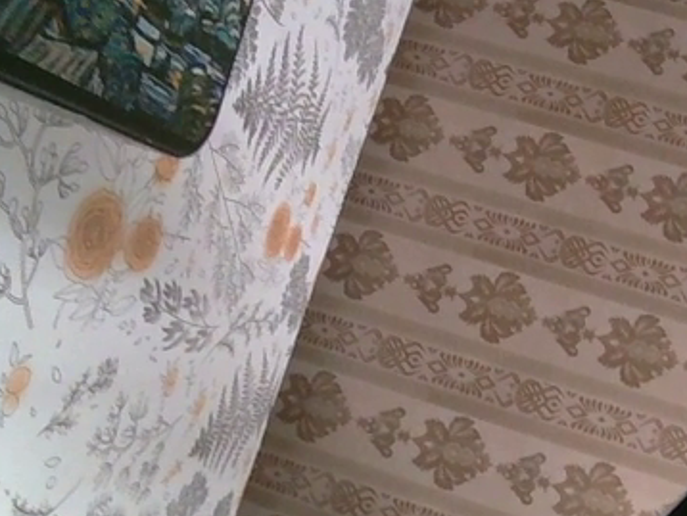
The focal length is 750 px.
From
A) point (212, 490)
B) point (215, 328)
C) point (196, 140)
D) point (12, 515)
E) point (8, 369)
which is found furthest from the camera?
point (212, 490)

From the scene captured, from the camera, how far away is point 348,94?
59.6cm

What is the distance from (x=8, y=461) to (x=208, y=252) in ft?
0.525

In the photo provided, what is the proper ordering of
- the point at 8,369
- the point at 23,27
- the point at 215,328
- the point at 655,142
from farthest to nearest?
the point at 655,142 > the point at 215,328 > the point at 8,369 > the point at 23,27

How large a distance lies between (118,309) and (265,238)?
0.550ft

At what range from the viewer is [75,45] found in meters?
0.144

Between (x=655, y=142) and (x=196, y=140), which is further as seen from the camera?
(x=655, y=142)

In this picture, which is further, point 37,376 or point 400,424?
point 400,424

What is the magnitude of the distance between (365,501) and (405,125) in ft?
1.183

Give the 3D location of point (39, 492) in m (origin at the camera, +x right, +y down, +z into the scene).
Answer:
(-0.134, 0.104, 0.342)

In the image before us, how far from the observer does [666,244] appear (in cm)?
66.8

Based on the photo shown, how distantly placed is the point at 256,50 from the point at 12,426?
228 mm

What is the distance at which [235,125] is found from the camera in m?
0.421

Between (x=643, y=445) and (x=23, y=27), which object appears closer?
(x=23, y=27)

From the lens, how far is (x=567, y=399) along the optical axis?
2.173 feet

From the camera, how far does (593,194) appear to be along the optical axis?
68.9 centimetres

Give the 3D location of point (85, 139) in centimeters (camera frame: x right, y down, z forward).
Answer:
(-9.8, -4.5, 30.2)

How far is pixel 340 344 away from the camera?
0.713 metres

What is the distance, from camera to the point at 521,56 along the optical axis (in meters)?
0.725

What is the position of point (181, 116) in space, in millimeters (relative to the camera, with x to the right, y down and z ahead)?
(-38, -34, 187)

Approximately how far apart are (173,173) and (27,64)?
241mm

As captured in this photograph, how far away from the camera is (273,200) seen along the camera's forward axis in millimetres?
512

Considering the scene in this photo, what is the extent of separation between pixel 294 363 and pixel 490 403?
0.621ft
